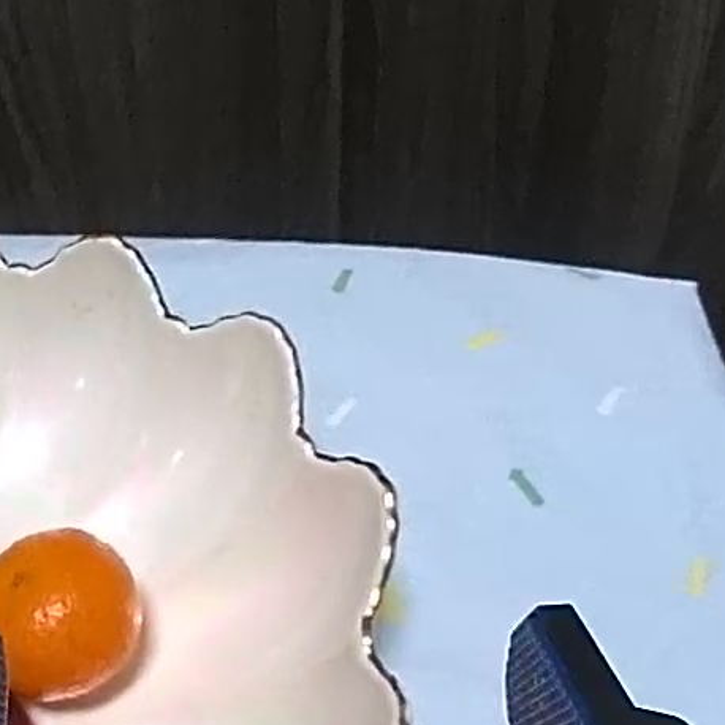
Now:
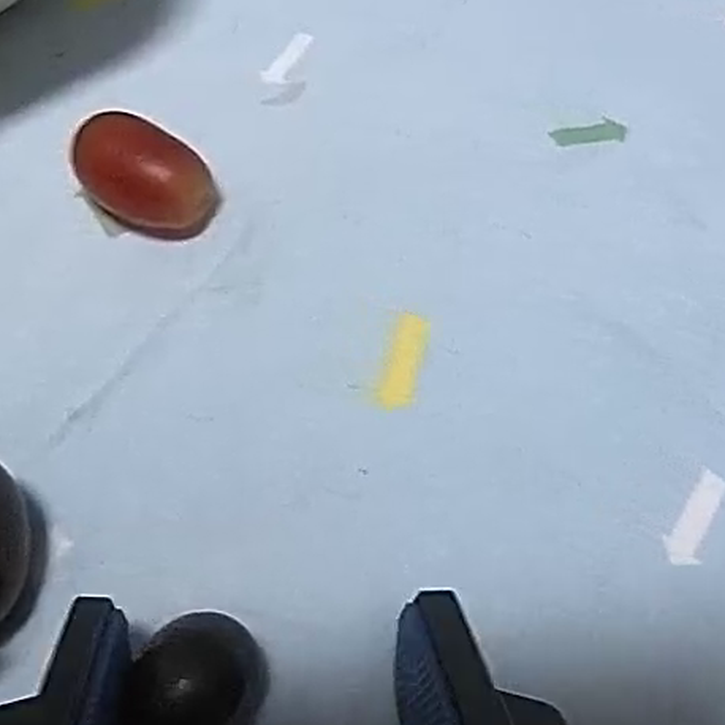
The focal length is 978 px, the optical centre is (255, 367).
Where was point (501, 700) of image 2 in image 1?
on the gripper
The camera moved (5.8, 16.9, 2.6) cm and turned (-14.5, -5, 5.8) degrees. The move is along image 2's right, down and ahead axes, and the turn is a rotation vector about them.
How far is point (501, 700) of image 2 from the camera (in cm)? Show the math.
Match in image 1: it moves with the camera, so can't triangulate
Depth ≈ 9.4 cm
